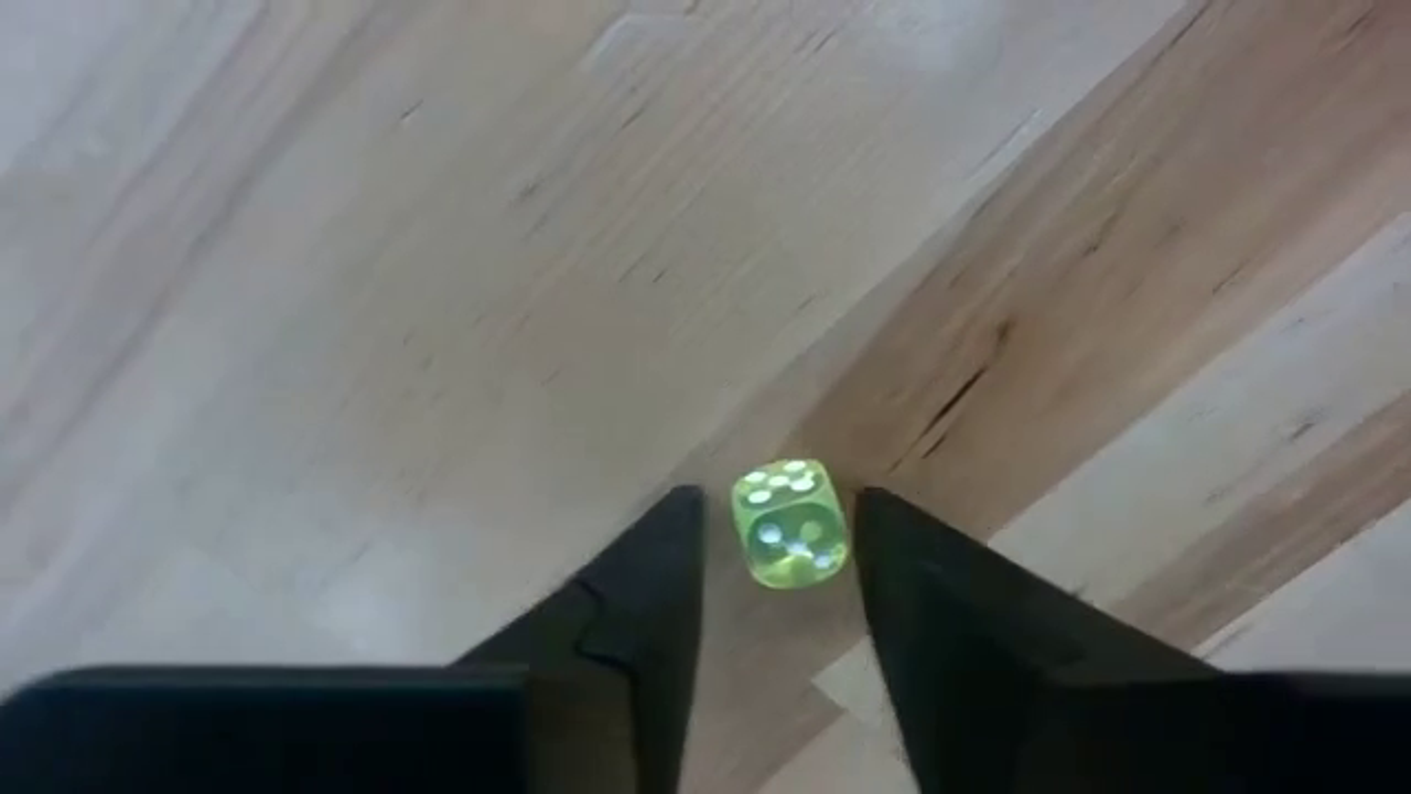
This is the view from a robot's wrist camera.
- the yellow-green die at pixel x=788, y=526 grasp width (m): 0.016
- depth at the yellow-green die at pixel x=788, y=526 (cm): 10.3
